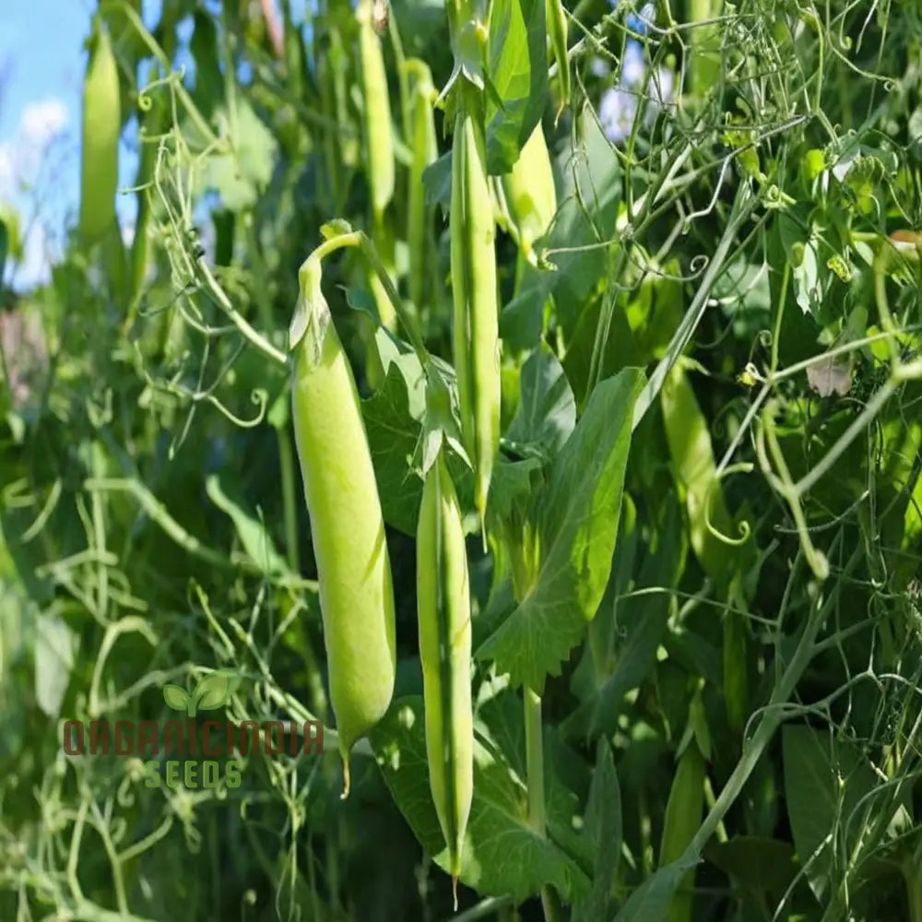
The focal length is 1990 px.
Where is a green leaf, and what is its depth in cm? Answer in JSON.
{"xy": [573, 537], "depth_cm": 37.2}
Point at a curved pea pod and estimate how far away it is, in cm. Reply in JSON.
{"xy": [341, 520], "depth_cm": 34.0}
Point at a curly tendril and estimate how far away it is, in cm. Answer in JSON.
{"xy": [707, 506], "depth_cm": 41.7}
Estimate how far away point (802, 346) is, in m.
0.412
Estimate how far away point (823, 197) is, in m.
0.378
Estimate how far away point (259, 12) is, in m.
0.569
